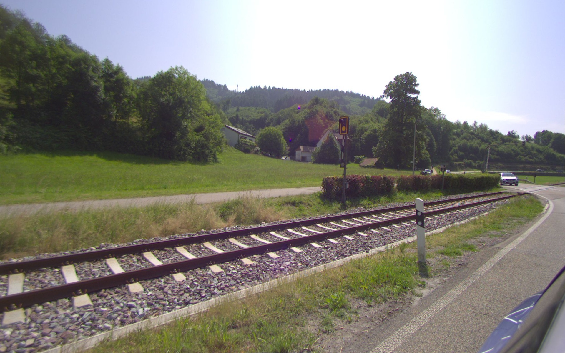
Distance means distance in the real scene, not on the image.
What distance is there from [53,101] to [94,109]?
5731 mm

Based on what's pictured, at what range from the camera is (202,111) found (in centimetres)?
5583

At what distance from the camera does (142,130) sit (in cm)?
4862

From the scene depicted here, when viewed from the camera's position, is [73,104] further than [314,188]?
Yes

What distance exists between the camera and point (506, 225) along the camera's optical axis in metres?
8.45

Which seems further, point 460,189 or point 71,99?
point 71,99

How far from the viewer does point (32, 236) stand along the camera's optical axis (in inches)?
256

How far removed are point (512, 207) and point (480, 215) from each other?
10.4ft

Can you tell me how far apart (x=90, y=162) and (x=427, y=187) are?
3625 centimetres

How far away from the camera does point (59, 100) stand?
133 feet

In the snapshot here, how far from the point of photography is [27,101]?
122ft

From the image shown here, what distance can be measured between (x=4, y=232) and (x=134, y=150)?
41.4 m

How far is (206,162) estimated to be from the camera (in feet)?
174

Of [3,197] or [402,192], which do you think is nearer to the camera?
[3,197]

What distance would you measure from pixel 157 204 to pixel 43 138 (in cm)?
3700

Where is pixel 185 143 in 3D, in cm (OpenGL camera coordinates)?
(-1672, 507, -5239)

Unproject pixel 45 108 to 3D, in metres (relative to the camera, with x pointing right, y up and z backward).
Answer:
(-32.10, 8.57, -40.14)

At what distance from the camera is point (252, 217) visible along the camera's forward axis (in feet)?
33.1

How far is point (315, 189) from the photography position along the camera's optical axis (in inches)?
654

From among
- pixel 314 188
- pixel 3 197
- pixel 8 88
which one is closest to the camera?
pixel 3 197

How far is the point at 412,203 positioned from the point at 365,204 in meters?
2.98

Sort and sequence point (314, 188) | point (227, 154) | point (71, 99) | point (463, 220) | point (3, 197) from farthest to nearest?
point (227, 154) → point (71, 99) → point (314, 188) → point (3, 197) → point (463, 220)

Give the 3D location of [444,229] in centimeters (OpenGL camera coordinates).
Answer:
(490, -159, -865)
